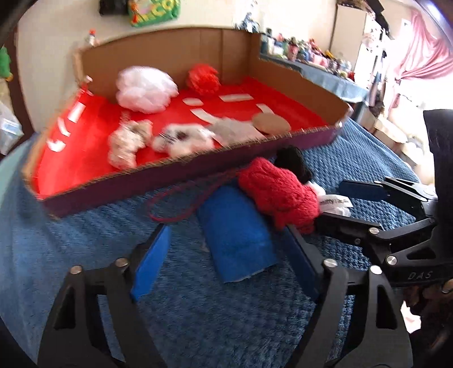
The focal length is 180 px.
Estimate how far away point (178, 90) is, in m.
0.314
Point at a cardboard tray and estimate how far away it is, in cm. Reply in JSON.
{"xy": [181, 170], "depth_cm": 13.0}
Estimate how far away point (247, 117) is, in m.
0.245
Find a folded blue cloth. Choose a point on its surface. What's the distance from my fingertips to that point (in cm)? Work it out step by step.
Where the fingertips would meet: at (224, 226), depth ~ 13.1 cm
Folded blue cloth: at (236, 233), depth ~ 11.6 cm
Ahead = object depth - fingertip depth = 11.6 - 13.1 = -1.5 cm
Right of the fingertips ~ 0.8 cm
Down from the fingertips ~ 0.2 cm
Total distance = sqrt(ahead**2 + right**2 + down**2) = sqrt((-1.5)**2 + 0.8**2 + 0.2**2) = 1.7 cm
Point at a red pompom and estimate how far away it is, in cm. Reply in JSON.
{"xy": [202, 78], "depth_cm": 26.1}
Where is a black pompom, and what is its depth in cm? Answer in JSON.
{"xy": [293, 163], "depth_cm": 14.8}
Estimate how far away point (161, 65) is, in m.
0.264
